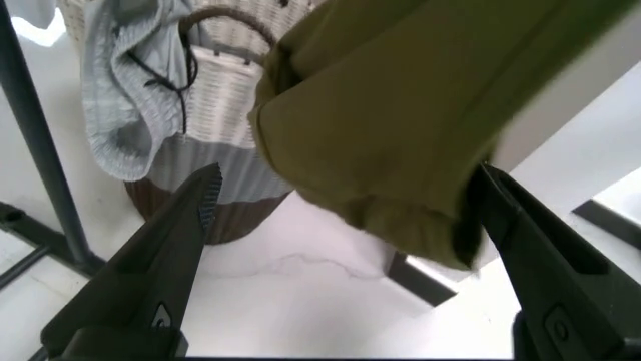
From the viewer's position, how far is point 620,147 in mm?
449

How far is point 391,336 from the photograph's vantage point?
73.5cm

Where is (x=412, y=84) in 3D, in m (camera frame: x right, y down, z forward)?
(0.040, -0.042, 0.143)

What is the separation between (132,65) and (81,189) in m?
0.508

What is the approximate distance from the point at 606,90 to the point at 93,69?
59.8 cm

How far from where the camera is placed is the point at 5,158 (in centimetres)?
69.1

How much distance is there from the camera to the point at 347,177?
7.18 inches

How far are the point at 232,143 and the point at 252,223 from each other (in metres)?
0.261

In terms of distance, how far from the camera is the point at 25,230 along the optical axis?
593mm

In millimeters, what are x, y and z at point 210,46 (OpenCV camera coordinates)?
(-131, -161, 388)

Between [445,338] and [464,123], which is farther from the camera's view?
[445,338]

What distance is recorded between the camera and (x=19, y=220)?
597mm

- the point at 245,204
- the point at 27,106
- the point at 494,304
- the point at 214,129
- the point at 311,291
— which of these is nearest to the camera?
the point at 27,106

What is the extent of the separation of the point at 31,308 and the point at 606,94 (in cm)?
92.4

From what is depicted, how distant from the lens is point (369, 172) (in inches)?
6.76

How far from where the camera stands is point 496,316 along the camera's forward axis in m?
0.866

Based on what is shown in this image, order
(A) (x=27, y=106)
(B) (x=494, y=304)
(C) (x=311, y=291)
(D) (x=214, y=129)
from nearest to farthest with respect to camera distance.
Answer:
1. (A) (x=27, y=106)
2. (D) (x=214, y=129)
3. (C) (x=311, y=291)
4. (B) (x=494, y=304)

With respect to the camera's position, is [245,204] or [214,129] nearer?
[214,129]

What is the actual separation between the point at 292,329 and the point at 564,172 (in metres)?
0.562

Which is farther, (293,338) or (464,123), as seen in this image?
(293,338)

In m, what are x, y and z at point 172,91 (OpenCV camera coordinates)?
(-0.173, -0.105, 0.380)

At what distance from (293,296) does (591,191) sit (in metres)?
0.573

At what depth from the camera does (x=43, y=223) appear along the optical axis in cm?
63.3
